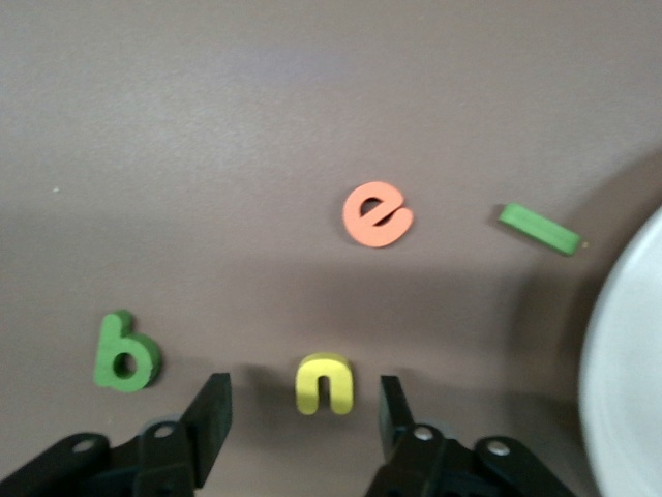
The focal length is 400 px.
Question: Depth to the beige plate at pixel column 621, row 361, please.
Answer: approx. 15.6 centimeters

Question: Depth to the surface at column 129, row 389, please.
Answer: approx. 16.7 centimeters

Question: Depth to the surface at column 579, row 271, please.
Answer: approx. 16.4 centimeters

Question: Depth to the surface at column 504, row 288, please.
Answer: approx. 16.6 centimeters

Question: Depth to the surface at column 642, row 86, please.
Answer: approx. 15.8 centimeters

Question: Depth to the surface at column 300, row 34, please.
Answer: approx. 16.0 centimeters

